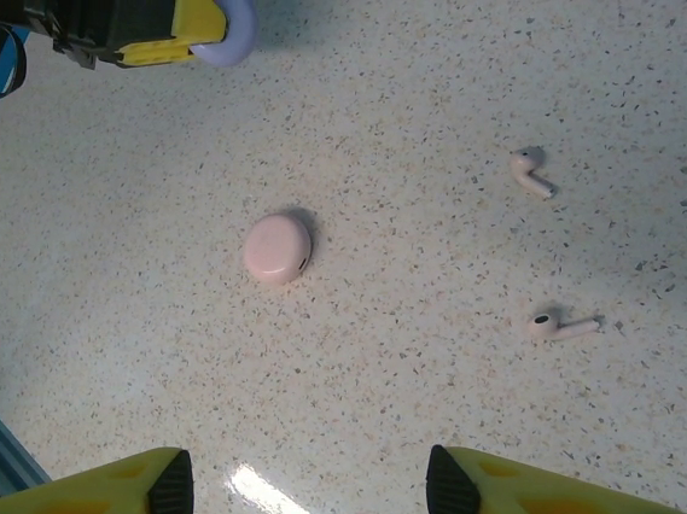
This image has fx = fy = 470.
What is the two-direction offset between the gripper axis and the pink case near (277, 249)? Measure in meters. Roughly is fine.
Go 0.02 meters left and 0.04 meters down.
